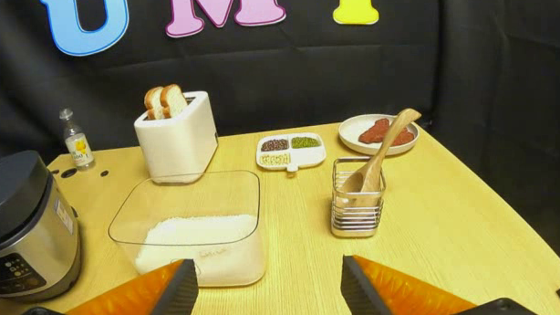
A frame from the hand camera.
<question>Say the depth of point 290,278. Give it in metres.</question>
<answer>0.365</answer>
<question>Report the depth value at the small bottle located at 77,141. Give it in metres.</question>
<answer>0.657</answer>
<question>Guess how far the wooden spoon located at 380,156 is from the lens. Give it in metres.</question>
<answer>0.411</answer>
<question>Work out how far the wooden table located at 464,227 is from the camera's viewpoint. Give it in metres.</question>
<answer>0.397</answer>
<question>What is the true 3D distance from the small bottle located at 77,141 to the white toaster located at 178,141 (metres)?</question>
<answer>0.363</answer>
